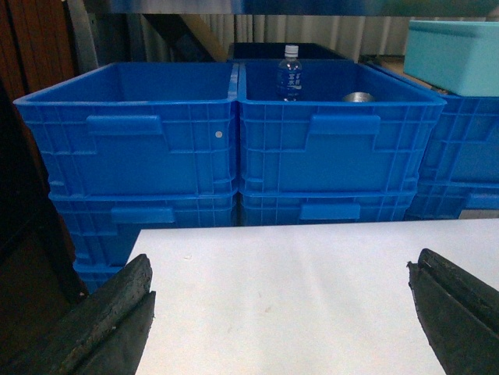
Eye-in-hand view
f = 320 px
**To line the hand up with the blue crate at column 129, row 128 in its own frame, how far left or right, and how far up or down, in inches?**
7.3 left and 2.8 down

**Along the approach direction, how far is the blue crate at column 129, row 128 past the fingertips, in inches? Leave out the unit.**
13.9

